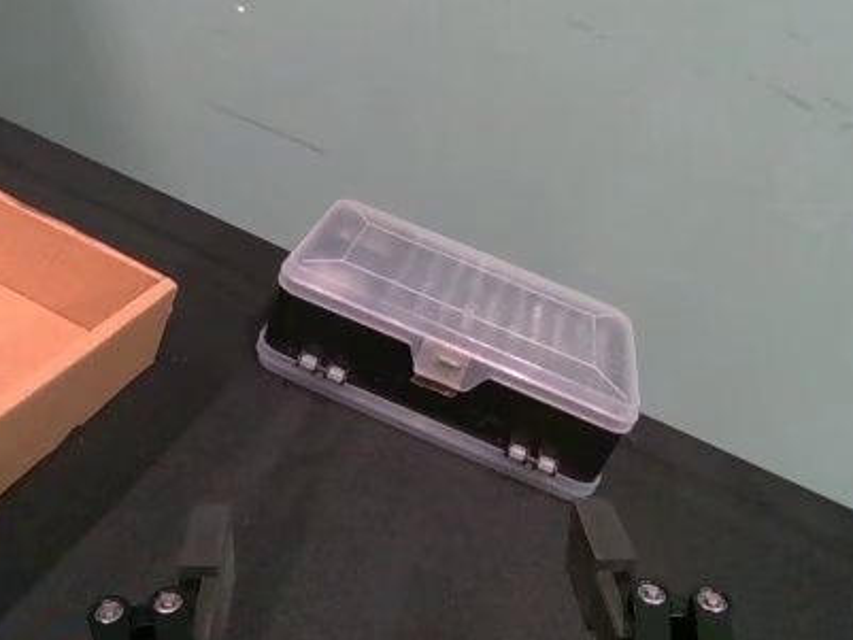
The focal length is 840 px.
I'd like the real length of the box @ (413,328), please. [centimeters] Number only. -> 15.3
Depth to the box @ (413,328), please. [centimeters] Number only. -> 33.8
